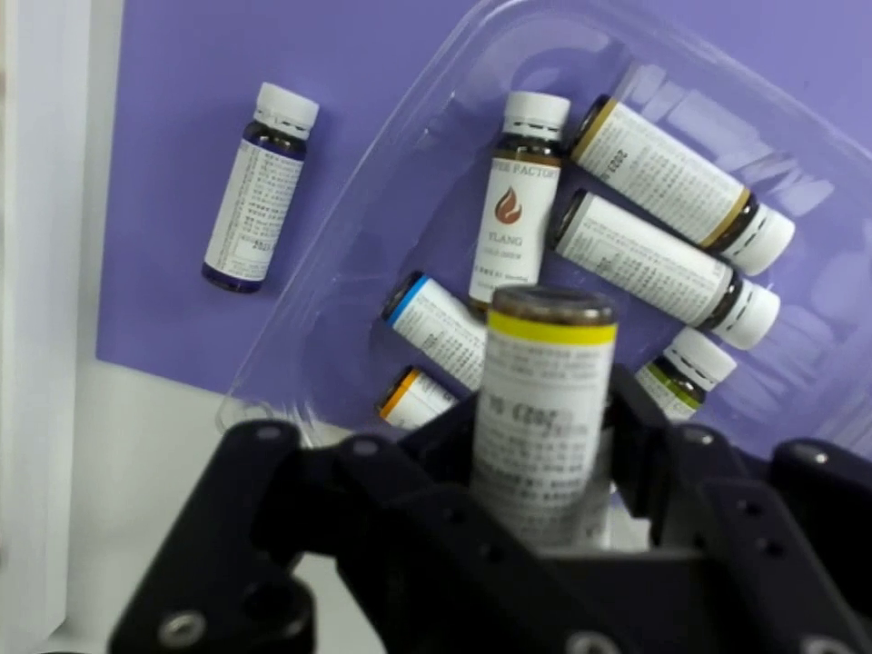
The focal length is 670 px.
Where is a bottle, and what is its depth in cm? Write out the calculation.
Pixel: (270, 153)
Edge pixels: (227, 289), (291, 91)
Apparent span = √((291 − 227)² + (289 − 91)²) = 208 px
Physical span ≈ 7.8 cm
Depth = focal length × physical span / apparent span = 670 × 7.8 / 208 = 25.1 cm
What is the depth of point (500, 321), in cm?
13.9
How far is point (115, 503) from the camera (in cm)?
32.2
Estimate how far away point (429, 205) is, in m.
0.262
